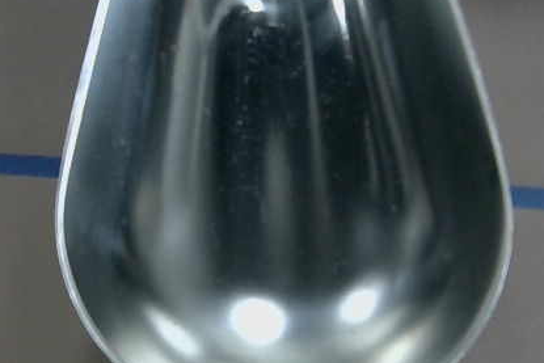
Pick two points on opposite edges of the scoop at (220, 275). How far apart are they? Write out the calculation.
True size ≈ 9.9 cm
Opposite edges: (64, 275), (504, 275)
Apparent size = 504 - 64 = 440 px
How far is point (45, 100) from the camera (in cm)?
28.5
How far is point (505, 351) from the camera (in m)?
0.271
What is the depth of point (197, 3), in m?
0.170
